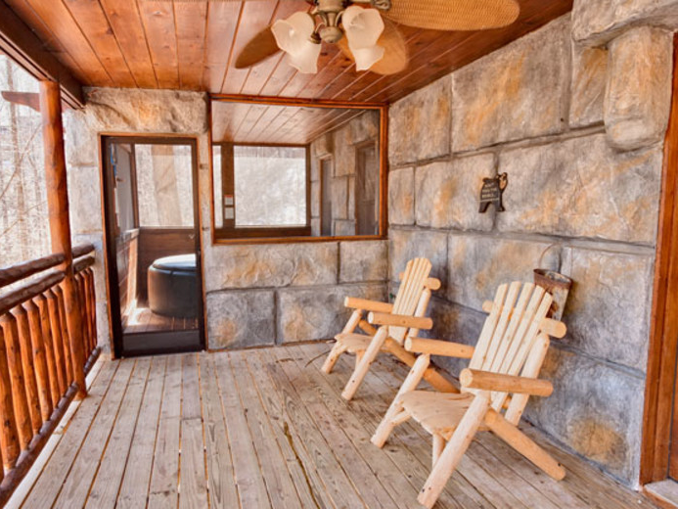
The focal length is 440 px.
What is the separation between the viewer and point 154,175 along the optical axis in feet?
12.1

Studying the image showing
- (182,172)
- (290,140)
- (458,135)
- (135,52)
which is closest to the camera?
(135,52)

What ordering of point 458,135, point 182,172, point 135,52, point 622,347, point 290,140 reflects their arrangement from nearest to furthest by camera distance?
point 622,347 → point 135,52 → point 458,135 → point 182,172 → point 290,140

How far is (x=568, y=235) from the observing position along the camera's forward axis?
6.98ft

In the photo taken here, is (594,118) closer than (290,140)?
Yes

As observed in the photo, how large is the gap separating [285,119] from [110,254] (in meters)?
2.25

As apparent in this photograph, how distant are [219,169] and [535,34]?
182 inches

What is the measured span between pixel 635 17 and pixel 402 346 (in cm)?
211

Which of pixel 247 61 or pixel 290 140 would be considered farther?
pixel 290 140

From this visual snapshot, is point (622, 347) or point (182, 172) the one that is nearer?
point (622, 347)

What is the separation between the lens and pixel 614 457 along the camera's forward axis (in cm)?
193

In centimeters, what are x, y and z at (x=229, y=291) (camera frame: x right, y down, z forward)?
(-92, 31, 362)

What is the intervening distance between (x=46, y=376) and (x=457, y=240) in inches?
101

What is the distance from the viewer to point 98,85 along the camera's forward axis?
319cm

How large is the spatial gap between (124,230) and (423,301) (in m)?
2.63

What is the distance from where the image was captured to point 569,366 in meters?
2.13

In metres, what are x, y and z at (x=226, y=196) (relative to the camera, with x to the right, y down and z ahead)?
(-1.60, -0.83, 6.15)

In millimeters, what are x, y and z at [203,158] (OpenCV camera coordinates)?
(-1107, -783, 3512)

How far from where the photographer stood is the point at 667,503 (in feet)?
5.72

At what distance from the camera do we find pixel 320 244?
382cm

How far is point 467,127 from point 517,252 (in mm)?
906

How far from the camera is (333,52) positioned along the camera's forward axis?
8.20 feet

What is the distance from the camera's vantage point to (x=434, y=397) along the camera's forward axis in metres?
2.07
